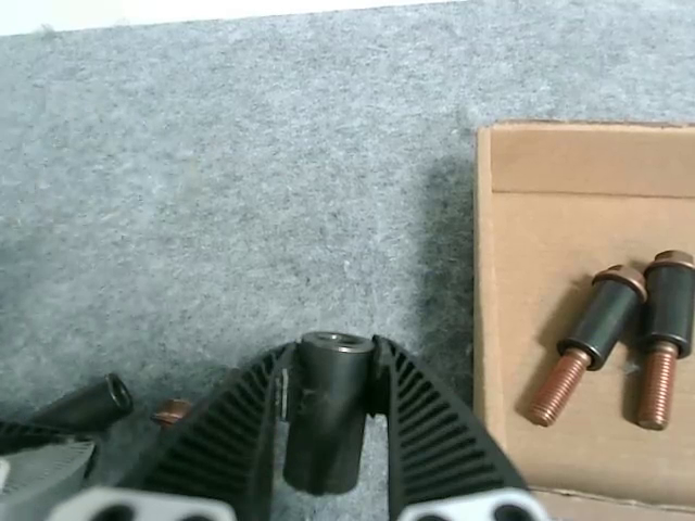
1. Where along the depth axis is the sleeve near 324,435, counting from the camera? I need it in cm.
11.9 cm
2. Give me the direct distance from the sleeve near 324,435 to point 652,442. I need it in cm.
12.3 cm
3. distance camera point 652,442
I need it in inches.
6.7 in
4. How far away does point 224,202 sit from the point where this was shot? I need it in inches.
10.1 in
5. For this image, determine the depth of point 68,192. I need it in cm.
27.0 cm
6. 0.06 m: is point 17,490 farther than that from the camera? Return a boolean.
true
